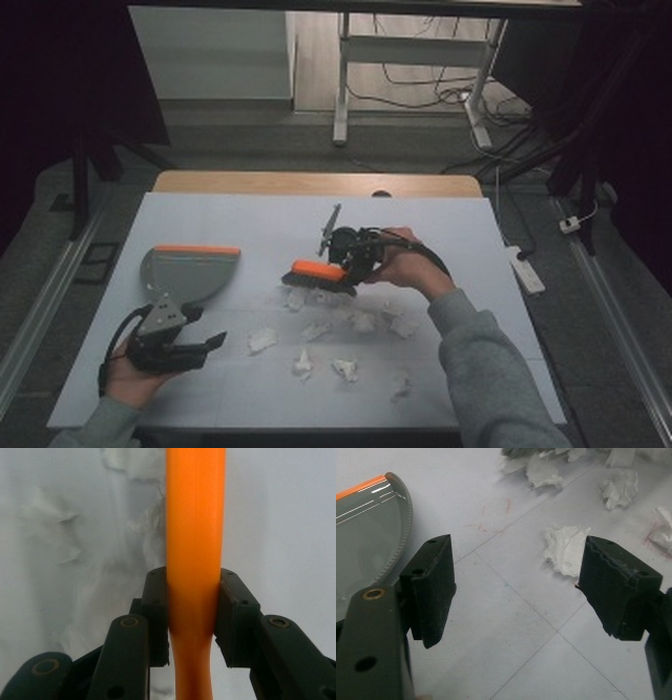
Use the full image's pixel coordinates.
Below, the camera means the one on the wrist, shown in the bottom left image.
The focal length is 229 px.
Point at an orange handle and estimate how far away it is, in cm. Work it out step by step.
Pixel: (195, 553)
Edge pixels: (166, 574), (219, 574)
Size in the image = 219 - 166 = 53 px
Actual size ≈ 2.1 cm
Distance = focal length · actual size / size in the image = 229 · 2.1 / 53 = 9.1 cm
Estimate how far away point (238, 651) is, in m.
0.078
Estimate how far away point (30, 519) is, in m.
0.152
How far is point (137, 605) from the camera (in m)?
0.091
